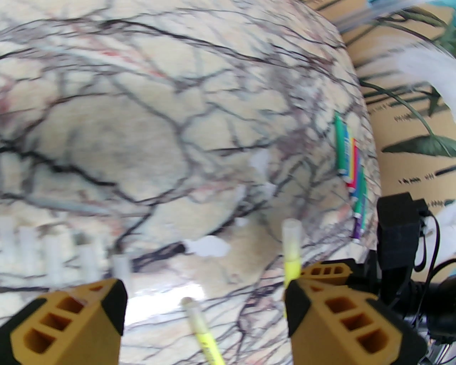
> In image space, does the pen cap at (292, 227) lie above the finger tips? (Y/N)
Y
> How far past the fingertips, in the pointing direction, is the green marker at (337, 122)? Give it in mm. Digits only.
318
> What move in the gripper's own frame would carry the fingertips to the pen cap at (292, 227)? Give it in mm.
75 to the right, 33 down, 73 forward
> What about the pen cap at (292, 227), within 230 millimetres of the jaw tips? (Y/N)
Y
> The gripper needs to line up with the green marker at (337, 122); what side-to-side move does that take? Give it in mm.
264 to the right
